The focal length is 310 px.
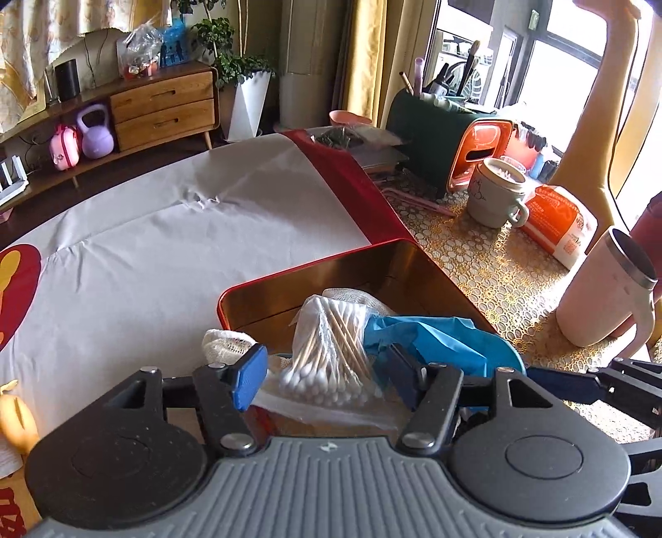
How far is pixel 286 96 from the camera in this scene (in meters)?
1.453

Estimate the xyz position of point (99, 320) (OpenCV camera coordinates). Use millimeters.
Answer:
(-224, 45, 241)

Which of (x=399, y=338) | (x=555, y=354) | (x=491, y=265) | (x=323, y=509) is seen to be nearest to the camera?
(x=323, y=509)

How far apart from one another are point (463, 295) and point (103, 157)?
1527 millimetres

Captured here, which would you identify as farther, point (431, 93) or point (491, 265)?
point (431, 93)

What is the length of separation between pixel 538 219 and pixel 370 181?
0.275m

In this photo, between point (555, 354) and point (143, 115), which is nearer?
point (555, 354)

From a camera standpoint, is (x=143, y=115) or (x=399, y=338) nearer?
(x=399, y=338)

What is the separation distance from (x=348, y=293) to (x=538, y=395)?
0.185 metres

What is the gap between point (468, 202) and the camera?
1.358 feet

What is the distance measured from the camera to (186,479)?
0.145ft

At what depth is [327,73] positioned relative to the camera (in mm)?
1329

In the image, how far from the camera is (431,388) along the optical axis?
80 mm

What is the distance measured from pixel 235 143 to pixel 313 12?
48.05 inches

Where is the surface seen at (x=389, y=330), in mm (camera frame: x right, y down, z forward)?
(36, 33, 178)

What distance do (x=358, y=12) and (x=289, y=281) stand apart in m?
1.398

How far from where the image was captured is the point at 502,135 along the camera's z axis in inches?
16.54

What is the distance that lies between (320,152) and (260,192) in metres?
0.090

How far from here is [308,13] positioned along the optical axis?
3.541 feet

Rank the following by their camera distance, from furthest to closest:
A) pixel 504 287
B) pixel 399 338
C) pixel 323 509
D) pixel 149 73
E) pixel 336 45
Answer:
1. pixel 336 45
2. pixel 149 73
3. pixel 504 287
4. pixel 399 338
5. pixel 323 509

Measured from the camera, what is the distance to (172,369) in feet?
0.735

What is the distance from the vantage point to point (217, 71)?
44.93 inches

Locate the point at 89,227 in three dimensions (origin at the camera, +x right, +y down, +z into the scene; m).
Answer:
(-0.323, -0.064, 0.324)
